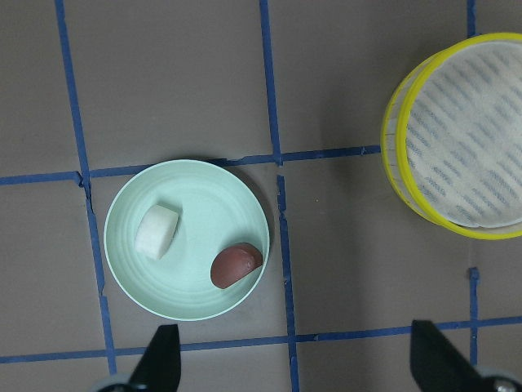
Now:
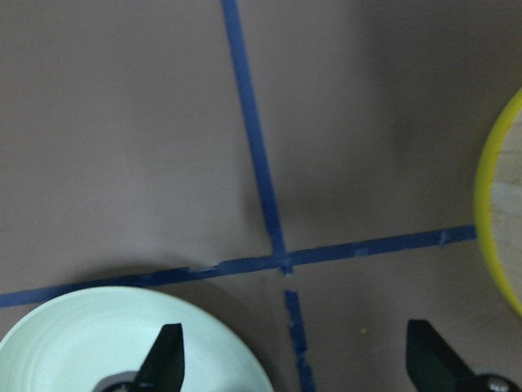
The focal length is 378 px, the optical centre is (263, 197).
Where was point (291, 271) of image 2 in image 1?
[282, 164]
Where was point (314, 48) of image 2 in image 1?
[304, 45]
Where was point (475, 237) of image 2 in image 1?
[379, 151]
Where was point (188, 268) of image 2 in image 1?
[226, 158]
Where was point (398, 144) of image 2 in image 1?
[343, 100]
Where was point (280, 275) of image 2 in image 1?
[276, 166]
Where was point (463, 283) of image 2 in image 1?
[371, 177]
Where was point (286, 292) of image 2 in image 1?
[278, 176]
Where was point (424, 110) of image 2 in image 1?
[358, 83]
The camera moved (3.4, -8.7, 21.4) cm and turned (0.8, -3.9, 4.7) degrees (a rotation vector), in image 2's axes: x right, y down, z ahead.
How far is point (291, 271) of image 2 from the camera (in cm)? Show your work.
Same point in image 1: (282, 164)
Lens distortion: small
With the camera's turn undone = (282, 164) rotated by (-0.8, 3.9, -4.7) degrees = (305, 167)
Disparity in y = 167 − 271 = -104 px
Pixels from centre = 167 − 197 = -30 px
Depth = (focal length × move down − pixels from centre × move ahead) ÷ disparity = (378 × (-8.7) − (-30) × 21.4) ÷ (-104) = (-3288.6 − (-642)) ÷ (-104) = -2646.6 ÷ (-104) = 25.4 cm
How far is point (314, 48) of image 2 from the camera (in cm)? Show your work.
Same point in image 1: (304, 45)
Lens distortion: small
With the camera's turn undone = (304, 45) rotated by (-0.8, 3.9, -4.7) degrees = (317, 46)
Disparity in x = 317 − 314 = 3 px, too small to triangulate
Depth by eye ≈ 23.5 cm
